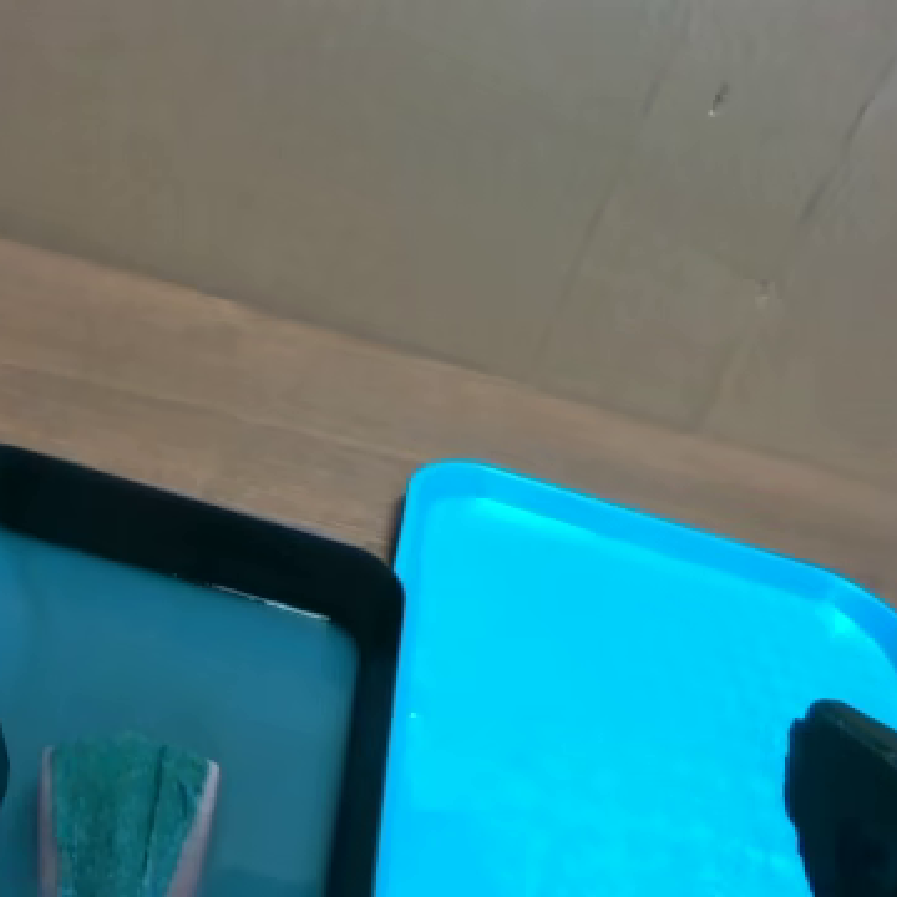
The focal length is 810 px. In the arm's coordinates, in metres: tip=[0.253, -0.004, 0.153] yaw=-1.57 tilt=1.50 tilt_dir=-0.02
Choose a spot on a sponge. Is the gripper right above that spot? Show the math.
Sponge: at (128, 786)
Spot straight below the gripper: below the picture
Gap right in the picture: about -0.036 m
Gap up in the picture: about 0.084 m
Picture right, in the arm's axes = (cos(yaw), sin(yaw)) = (cos(-1.57), sin(-1.57)) = (0.001, -1.000)
Picture up, in the arm's axes = (-sin(yaw), cos(yaw)) = (1.000, 0.001)
Move = gap right * picture right + gap up * picture up = -0.036 * (0.001, -1.000) + 0.084 * (1.000, 0.001) = (0.084, 0.036) m
New position = tip + move = (0.253, -0.004) + (0.084, 0.036) = (0.337, 0.032) m
Distance to move = sqrt(0.084^2 + 0.036^2) = 0.091 m
Lined up (within 0.02 m)? 0.091 >= 0.02, so no
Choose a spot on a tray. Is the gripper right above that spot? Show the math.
Tray: at (38, 584)
Spot straight below the gripper: below the picture
Gap right in the picture: about -0.095 m
Gap up in the picture: about 0.174 m
Picture right, in the arm's axes = (cos(yaw), sin(yaw)) = (cos(-1.57), sin(-1.57)) = (0.001, -1.000)
Picture up, in the arm's axes = (-sin(yaw), cos(yaw)) = (1.000, 0.001)
Move = gap right * picture right + gap up * picture up = -0.095 * (0.001, -1.000) + 0.174 * (1.000, 0.001) = (0.174, 0.095) m
New position = tip + move = (0.253, -0.004) + (0.174, 0.095) = (0.427, 0.091) m
Distance to move = sqrt(0.174^2 + 0.095^2) = 0.198 m
Lined up (within 0.02 m)? 0.198 >= 0.02, so no
